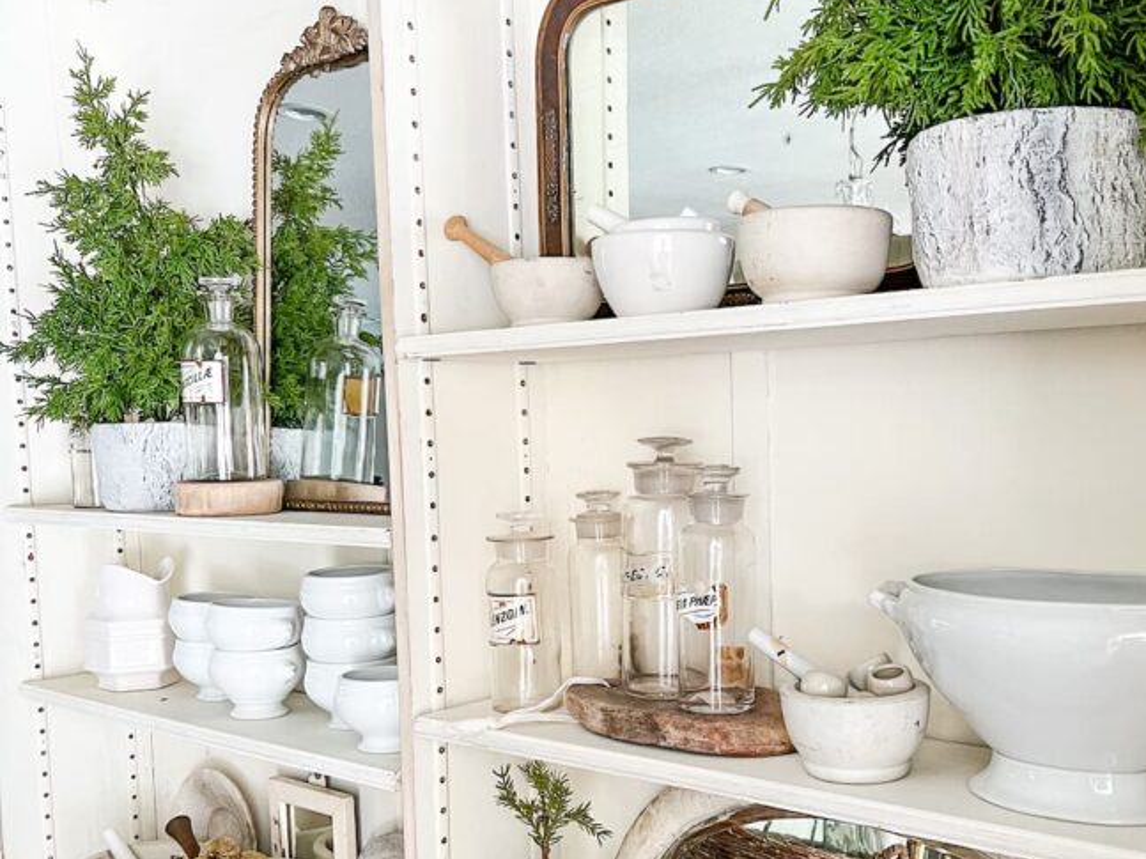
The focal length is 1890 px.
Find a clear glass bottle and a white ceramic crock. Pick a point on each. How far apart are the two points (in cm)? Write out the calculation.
Clear glass bottle: at (656, 569), depth ≈ 198.7 cm
White ceramic crock: at (1083, 679), depth ≈ 152.5 cm
Gap across the image ≈ 36.1 cm
Depth gap = 198.7 - 152.5 = 46.2 cm
Straight-line distance = sqrt(gap across the image^2 + depth gap^2) = sqrt(36.1^2 + 46.2^2) = 58.6 cm
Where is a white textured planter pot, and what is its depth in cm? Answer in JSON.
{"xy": [1031, 195], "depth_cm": 153.1}
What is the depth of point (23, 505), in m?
2.654
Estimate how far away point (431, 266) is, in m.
2.022
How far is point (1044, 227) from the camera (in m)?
1.536
